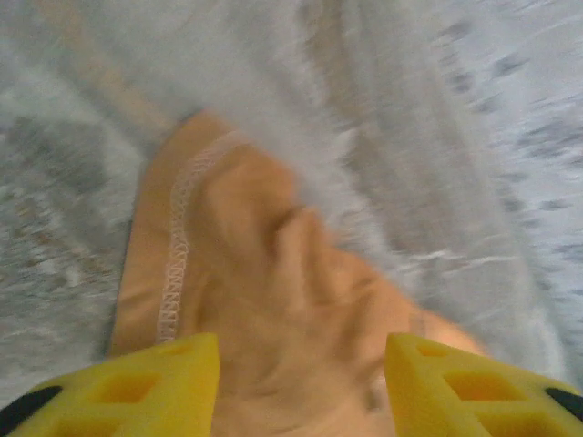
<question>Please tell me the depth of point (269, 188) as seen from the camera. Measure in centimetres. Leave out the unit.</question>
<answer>13.9</answer>
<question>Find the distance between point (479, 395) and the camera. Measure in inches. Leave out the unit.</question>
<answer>2.7</answer>
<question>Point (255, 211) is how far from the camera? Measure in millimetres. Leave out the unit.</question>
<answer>137</answer>
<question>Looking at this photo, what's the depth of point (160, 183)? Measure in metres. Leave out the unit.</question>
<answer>0.116</answer>
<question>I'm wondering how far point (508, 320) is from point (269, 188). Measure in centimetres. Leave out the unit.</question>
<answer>23.5</answer>
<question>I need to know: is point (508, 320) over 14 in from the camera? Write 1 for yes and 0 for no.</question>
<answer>0</answer>
